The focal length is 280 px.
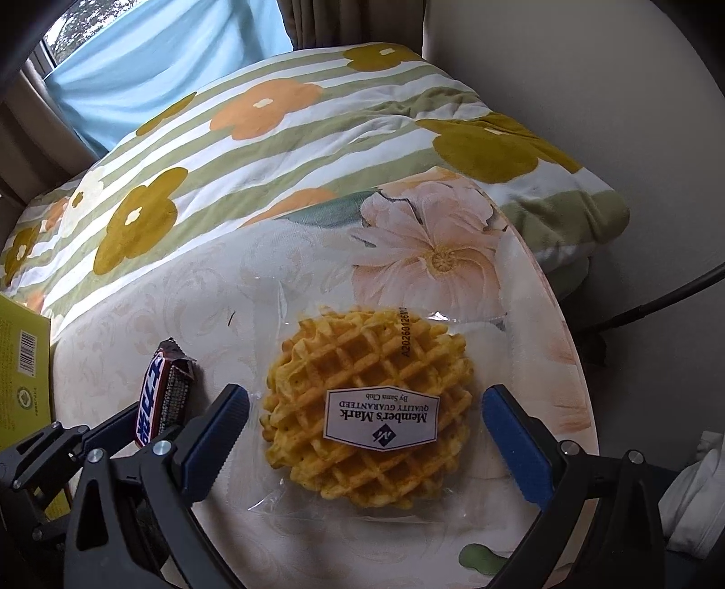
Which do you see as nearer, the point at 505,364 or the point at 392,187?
the point at 505,364

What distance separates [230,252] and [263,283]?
0.036m

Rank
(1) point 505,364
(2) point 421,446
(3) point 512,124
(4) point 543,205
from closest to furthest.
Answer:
1. (2) point 421,446
2. (1) point 505,364
3. (4) point 543,205
4. (3) point 512,124

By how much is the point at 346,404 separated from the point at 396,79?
71.6 cm

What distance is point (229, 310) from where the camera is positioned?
0.140 m

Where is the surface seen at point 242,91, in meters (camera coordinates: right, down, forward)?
(-0.335, -0.607, 0.540)

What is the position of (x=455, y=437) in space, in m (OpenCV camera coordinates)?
(0.036, 0.050, 0.095)

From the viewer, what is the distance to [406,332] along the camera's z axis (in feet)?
0.337

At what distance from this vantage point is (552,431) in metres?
0.101

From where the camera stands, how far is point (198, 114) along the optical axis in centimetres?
53.3

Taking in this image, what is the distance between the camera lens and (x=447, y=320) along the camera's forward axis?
0.125m

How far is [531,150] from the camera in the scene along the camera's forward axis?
301 mm

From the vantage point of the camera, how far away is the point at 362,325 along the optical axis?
0.105m

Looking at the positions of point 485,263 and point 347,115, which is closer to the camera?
point 485,263

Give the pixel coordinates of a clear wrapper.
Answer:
(367, 407)

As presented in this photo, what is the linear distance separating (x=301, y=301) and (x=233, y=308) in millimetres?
40

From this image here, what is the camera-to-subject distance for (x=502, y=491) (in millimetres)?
97

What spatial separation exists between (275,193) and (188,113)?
56.3cm
